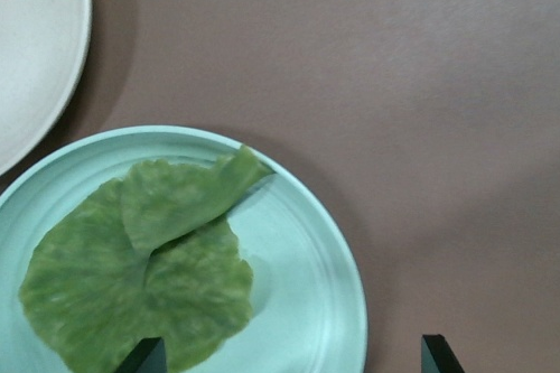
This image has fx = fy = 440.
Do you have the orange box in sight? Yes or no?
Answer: No.
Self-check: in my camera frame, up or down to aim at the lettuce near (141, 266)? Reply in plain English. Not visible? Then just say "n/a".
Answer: Camera frame says up.
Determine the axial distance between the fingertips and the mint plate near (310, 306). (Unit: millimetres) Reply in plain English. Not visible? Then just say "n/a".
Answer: 53 mm from the fingertips.
